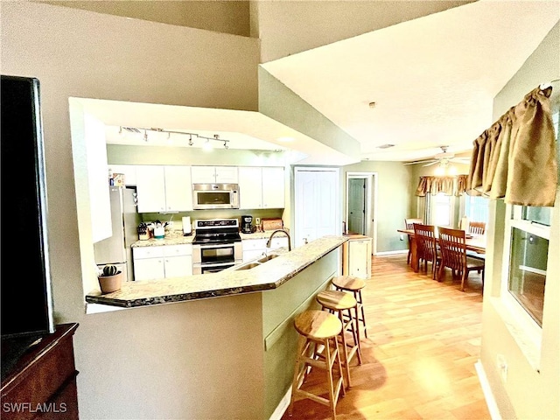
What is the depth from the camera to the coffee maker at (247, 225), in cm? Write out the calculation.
Edge pixels: (246, 215), (246, 233)
Actual size across the view ≈ 32.5 cm
Apparent size = 233 − 215 = 18 px
Focal length ≈ 250 px
Distance = focal length × actual size / apparent size = 250 × 32.5 / 18 = 451.4 cm
